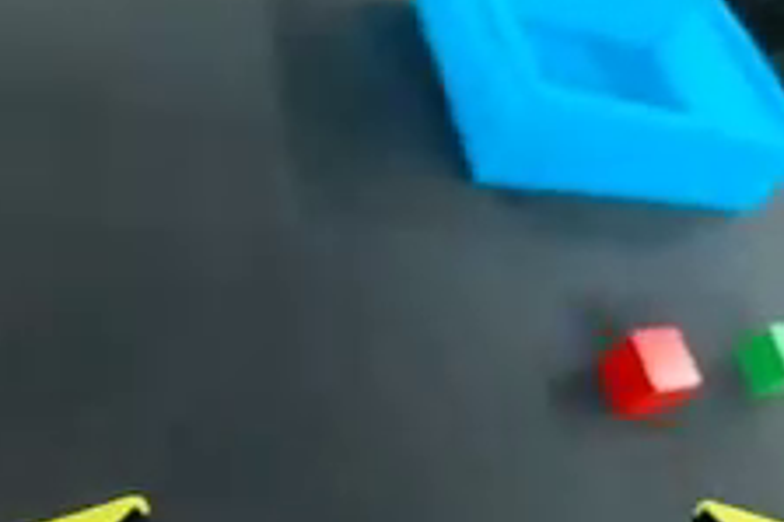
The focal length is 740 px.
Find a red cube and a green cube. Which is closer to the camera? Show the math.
Red cube: pixel (649, 373), depth ≈ 31.1 cm
Green cube: pixel (775, 355), depth ≈ 36.1 cm
Compare the depths: 31.1 < 36.1
Answer: red cube
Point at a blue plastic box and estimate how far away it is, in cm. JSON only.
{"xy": [603, 75], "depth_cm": 49.2}
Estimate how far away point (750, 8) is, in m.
1.62
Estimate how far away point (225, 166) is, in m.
0.31
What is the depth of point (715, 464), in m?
0.33
